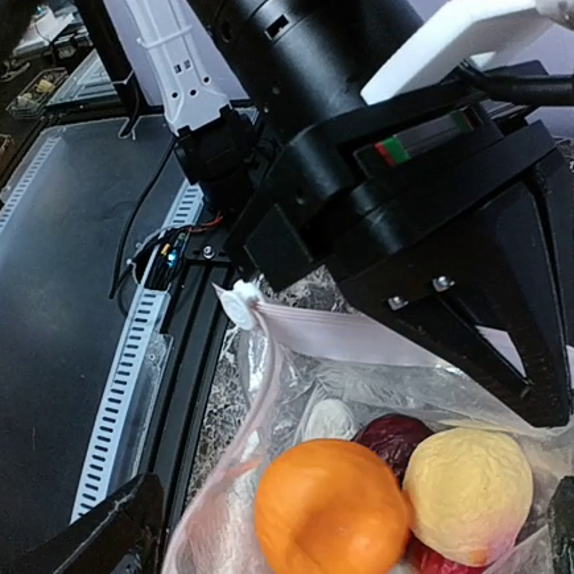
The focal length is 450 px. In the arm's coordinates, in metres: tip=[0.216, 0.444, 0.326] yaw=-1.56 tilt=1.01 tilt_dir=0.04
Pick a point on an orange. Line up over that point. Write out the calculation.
Orange: at (331, 508)
Where the gripper would land: (370, 521)
Offset right in the picture ≈ -0.016 m
Offset up in the picture ≈ 0.006 m
Picture right, in the arm's axes = (cos(yaw), sin(yaw)) = (cos(-1.56), sin(-1.56)) = (0.011, -1.000)
Picture up, in the arm's axes = (-sin(yaw), cos(yaw)) = (1.000, 0.011)
Move = offset right × picture right + offset up × picture up = -0.016 × (0.011, -1.000) + 0.006 × (1.000, 0.011) = (0.006, 0.016) m
Goal = tip + move = (0.216, 0.444) + (0.006, 0.016) = (0.222, 0.460) m
Distance to move = √(0.006² + 0.016²) = 0.017 m
Already lined up (within 0.02 m)? 0.017 < 0.02, so yes
